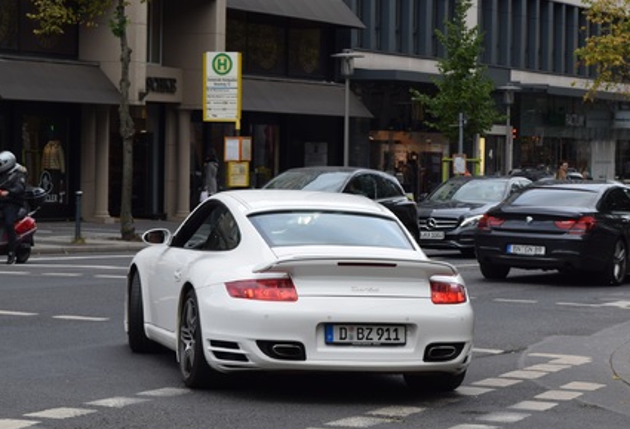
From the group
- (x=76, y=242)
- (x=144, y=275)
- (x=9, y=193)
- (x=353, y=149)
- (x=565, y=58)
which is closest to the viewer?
(x=144, y=275)

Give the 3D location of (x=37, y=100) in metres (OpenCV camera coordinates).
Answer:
(-6.17, -2.54, 41.35)

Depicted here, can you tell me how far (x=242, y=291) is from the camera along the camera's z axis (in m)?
12.2

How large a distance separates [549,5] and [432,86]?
1386 centimetres

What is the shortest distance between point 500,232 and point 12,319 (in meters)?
9.91

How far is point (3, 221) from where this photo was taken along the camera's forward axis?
90.6 ft

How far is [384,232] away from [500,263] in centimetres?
1270

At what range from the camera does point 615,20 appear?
70.7 meters

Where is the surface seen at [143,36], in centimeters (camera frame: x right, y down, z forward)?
(-417, -432, 4502)

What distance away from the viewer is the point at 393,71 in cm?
5710

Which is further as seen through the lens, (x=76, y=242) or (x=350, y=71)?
(x=350, y=71)

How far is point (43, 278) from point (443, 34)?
3649cm

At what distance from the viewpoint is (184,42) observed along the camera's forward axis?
4834cm

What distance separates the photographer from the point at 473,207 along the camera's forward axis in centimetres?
3299

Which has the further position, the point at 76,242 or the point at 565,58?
the point at 565,58

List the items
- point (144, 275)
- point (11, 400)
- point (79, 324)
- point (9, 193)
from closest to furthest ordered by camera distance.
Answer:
point (11, 400) → point (144, 275) → point (79, 324) → point (9, 193)

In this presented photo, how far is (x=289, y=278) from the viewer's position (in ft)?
39.8

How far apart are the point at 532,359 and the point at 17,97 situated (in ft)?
86.9

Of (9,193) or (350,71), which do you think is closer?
(9,193)

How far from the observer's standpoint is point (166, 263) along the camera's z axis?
13938 millimetres

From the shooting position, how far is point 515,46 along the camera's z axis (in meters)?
69.5

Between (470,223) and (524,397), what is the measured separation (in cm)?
1926

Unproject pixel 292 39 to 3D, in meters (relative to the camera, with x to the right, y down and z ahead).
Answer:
(-0.65, -5.10, 53.92)
